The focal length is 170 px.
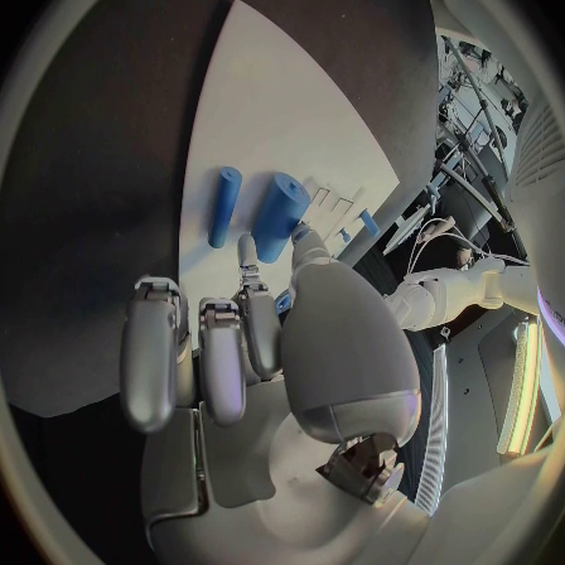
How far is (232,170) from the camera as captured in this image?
9.2 centimetres

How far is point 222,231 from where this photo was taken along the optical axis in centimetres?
11.2

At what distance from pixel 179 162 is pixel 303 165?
9.4cm

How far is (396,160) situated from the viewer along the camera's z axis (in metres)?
0.213

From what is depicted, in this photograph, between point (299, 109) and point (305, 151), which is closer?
point (299, 109)

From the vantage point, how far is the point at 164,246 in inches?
4.37

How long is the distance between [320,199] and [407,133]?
0.181 meters

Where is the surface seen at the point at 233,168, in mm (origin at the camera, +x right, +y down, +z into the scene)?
(-30, -57, 94)

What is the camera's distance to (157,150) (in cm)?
6.5

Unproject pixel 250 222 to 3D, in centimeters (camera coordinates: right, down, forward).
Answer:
(-2.9, -4.3, 14.6)

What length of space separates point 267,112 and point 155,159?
6.7 centimetres

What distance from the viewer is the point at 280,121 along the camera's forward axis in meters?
0.089

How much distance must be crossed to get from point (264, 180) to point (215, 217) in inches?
1.72

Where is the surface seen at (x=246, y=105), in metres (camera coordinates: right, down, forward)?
(-0.020, -0.077, 0.071)

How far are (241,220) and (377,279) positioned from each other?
2.431 metres

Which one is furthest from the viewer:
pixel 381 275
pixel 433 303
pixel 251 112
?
pixel 381 275

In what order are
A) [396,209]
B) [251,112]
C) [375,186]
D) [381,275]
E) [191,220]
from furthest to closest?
[381,275]
[396,209]
[375,186]
[191,220]
[251,112]

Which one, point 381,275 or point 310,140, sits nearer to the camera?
point 310,140

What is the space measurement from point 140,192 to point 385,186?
1.125 feet

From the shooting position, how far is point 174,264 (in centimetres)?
13.0

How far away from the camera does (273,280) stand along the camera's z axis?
0.281 meters

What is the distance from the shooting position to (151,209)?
3.37 inches

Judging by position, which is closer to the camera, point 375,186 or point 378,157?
point 378,157
